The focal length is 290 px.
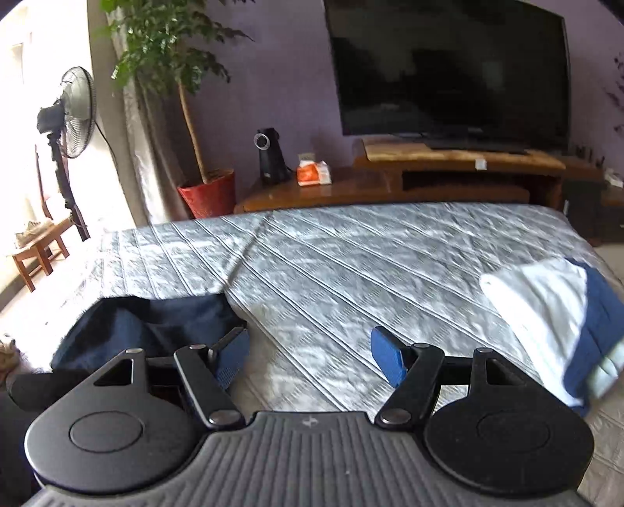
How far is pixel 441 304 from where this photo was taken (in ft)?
0.851

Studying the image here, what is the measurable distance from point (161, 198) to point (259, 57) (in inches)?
30.72

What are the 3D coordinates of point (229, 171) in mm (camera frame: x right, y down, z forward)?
(-362, -433, 1185)

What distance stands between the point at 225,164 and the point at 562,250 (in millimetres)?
1373

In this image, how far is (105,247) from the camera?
1.850 feet

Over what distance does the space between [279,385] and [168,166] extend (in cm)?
127.0

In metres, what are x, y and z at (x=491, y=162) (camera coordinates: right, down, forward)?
(0.612, -0.369, 0.808)

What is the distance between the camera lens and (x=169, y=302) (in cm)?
32.3

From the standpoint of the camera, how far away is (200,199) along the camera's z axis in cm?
107.4

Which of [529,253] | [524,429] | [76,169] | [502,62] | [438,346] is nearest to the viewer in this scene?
[524,429]

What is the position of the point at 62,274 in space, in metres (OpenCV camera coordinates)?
(-0.575, 0.008, 0.484)

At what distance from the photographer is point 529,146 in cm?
87.0

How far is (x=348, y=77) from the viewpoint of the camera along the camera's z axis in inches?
34.53

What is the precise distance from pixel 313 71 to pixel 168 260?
1090mm

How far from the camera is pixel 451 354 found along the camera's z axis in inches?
8.21

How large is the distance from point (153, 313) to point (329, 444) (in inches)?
12.85

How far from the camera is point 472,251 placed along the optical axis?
0.327m

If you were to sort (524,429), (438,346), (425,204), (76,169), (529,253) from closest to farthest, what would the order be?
(524,429) < (438,346) < (529,253) < (425,204) < (76,169)

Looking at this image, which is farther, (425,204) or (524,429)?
(425,204)

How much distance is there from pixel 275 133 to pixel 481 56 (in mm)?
912

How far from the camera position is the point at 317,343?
0.245 metres

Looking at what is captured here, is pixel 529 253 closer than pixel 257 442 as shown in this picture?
No

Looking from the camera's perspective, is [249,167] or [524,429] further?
[249,167]
